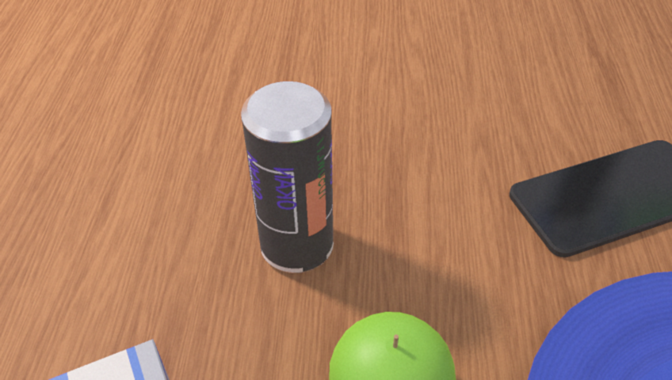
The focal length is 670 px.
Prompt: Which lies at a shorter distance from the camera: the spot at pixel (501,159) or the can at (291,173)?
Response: can at (291,173)

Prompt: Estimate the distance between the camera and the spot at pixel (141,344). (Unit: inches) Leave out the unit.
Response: 14.1

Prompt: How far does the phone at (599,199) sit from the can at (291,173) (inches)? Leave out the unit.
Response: 10.0

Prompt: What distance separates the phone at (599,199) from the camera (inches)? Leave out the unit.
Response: 20.1

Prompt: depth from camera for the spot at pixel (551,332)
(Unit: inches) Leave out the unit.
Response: 16.7

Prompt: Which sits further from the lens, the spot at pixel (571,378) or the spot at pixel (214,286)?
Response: spot at pixel (214,286)

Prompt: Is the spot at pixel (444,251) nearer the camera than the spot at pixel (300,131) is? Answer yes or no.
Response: No.

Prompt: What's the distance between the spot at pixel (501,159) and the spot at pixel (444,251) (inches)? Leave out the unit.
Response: 4.3

